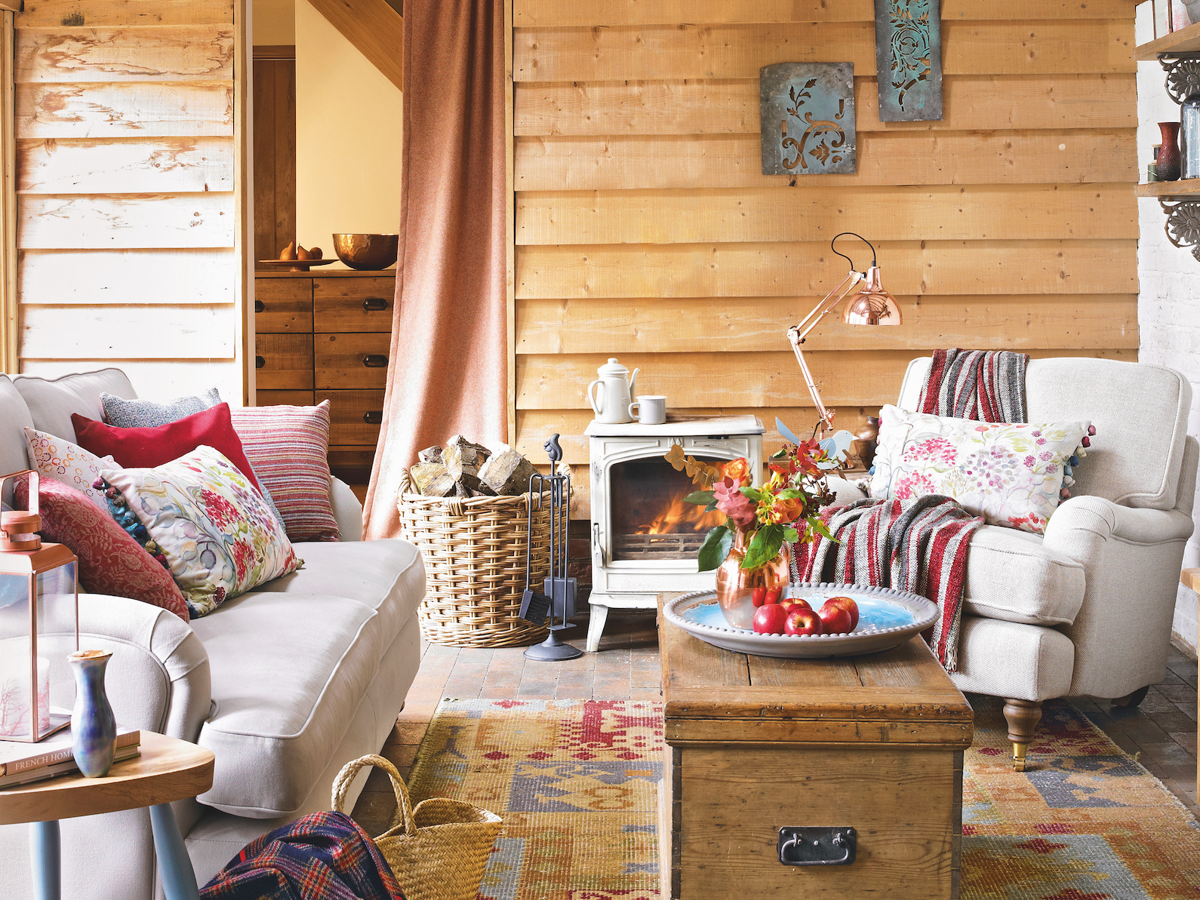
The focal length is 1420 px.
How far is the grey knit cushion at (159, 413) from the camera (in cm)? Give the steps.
Endpoints: (103, 408), (223, 402)
Actual size ≈ 29.2 cm
Size in the image = √((223 - 103)² + (408 - 402)²) = 120 px
Distance from the camera = focal length × actual size / size in the image = 1420 × 29.2 / 120 = 345.5 cm
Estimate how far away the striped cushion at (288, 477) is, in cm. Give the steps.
Endpoints: (290, 406), (291, 540)
Actual size ≈ 35.5 cm
Size in the image = √((291 - 290)² + (540 - 406)²) = 134 px
Distance from the camera = focal length × actual size / size in the image = 1420 × 35.5 / 134 = 376.2 cm
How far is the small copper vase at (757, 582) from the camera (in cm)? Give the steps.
Endpoints: (736, 544), (736, 627)
Actual size ≈ 15.7 cm
Size in the image = 627 - 544 = 83 px
Distance from the camera = focal length × actual size / size in the image = 1420 × 15.7 / 83 = 268.6 cm
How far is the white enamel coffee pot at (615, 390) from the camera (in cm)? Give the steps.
Endpoints: (612, 357), (612, 423)
Actual size ≈ 20.8 cm
Size in the image = 423 - 357 = 66 px
Distance from the camera = focal length × actual size / size in the image = 1420 × 20.8 / 66 = 447.5 cm
